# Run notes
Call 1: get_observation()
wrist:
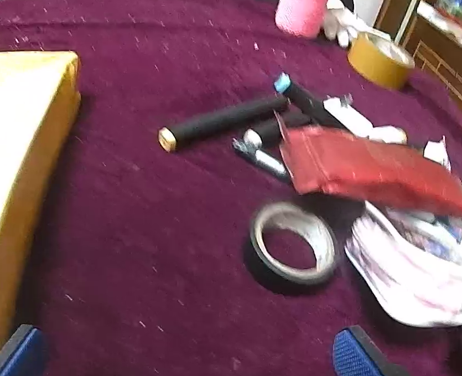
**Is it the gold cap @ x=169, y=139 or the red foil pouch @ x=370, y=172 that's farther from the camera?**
The gold cap.

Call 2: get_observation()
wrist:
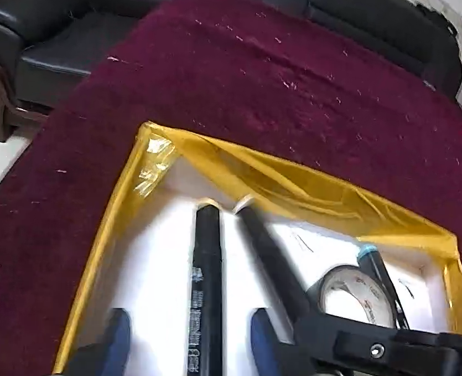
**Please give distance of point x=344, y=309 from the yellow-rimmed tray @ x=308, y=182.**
Roughly 3.0 inches.

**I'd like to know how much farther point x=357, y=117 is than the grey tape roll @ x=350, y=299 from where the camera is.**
Roughly 7.0 inches.

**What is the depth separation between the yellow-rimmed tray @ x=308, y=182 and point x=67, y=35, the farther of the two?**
Roughly 30.6 inches.

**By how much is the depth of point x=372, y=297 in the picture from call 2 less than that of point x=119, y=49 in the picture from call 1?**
6.8 inches.

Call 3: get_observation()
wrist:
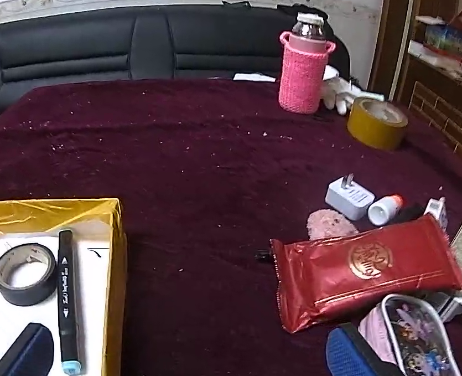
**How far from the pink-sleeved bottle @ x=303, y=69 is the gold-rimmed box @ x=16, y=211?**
Roughly 19.6 inches.

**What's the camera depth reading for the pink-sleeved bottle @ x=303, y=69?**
Roughly 22.3 inches.

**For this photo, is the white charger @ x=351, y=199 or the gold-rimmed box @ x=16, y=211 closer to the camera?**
The gold-rimmed box.

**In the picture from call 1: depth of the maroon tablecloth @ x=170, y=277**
Roughly 7.0 inches.

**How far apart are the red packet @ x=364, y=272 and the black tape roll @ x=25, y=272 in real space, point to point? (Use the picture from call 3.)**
Roughly 11.3 inches.

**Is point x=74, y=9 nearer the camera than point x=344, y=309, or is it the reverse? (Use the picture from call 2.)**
Point x=344, y=309.

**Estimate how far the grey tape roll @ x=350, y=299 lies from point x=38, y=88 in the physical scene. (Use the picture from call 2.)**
Roughly 41.1 inches.

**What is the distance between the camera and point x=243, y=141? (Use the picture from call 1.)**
Roughly 10.5 inches.

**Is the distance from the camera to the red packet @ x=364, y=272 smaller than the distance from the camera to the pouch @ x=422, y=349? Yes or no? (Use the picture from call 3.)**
No.

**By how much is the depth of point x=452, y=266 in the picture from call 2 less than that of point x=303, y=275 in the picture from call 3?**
2.8 inches.

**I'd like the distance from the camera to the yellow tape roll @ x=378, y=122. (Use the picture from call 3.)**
Roughly 20.7 inches.

